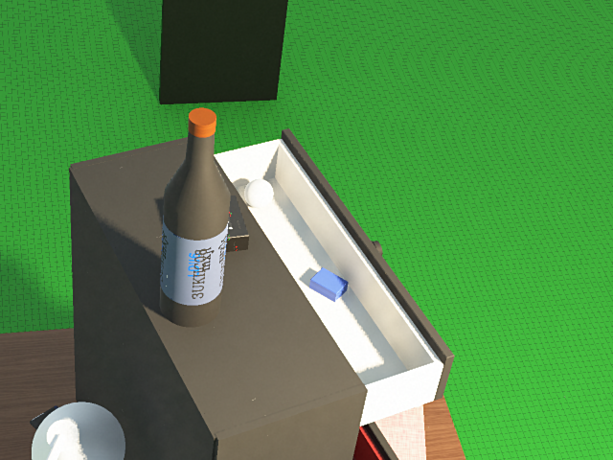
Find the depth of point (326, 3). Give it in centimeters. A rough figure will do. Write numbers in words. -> Four hundred forty-two centimetres
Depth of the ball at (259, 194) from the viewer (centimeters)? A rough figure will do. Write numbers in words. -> One hundred eighty-two centimetres
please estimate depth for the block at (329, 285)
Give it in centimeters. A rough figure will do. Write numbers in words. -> One hundred seventy-three centimetres
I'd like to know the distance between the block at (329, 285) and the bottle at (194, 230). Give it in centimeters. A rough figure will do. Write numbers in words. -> Thirty-five centimetres
